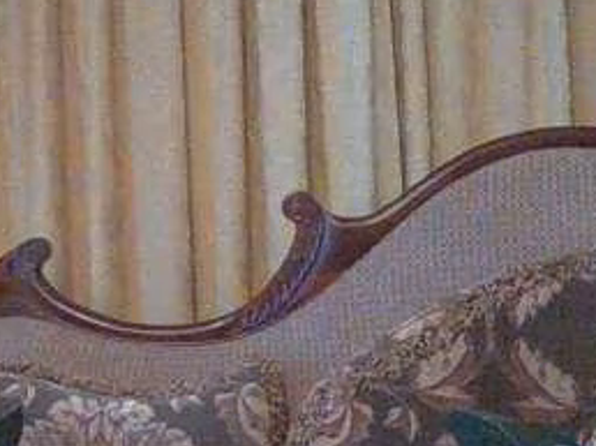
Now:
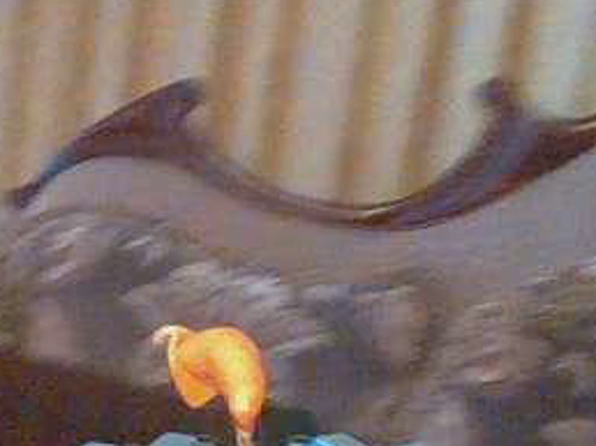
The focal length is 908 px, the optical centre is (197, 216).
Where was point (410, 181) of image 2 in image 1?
[243, 293]
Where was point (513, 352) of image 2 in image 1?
[351, 416]
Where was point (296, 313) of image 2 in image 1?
[164, 424]
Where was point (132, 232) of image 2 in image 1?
[5, 381]
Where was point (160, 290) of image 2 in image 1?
[39, 427]
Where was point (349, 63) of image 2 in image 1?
[177, 202]
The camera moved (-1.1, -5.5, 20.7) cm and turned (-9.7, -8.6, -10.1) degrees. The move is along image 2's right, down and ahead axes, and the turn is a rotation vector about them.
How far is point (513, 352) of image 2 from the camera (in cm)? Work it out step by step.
Same point in image 1: (351, 416)
Lens distortion: small
Corrected for the turn = (351, 416) rotated by (9.7, 8.6, 10.1) degrees = (465, 300)
Disparity in y = 300 − 352 = -52 px
Pixels from centre = 300 − 216 = 84 px
Depth = (focal length × move down − pixels from centre × move ahead) ÷ disparity = (908 × (-5.5) − 84 × 20.7) ÷ (-52) = (-4994 − 1738.8) ÷ (-52) = -6732.8 ÷ (-52) = 129.5 cm
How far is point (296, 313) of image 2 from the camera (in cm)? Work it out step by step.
Same point in image 1: (164, 424)
Lens distortion: small
Corrected for the turn = (164, 424) rotated by (9.7, 8.6, 10.1) degrees = (278, 271)
Disparity in y = 271 − 313 = -42 px
Pixels from centre = 271 − 216 = 55 px
Depth = (focal length × move down − pixels from centre × move ahead) ÷ disparity = (908 × (-5.5) − 55 × 20.7) ÷ (-42) = (-4994 − 1138.5) ÷ (-42) = -6132.5 ÷ (-42) = 146.0 cm
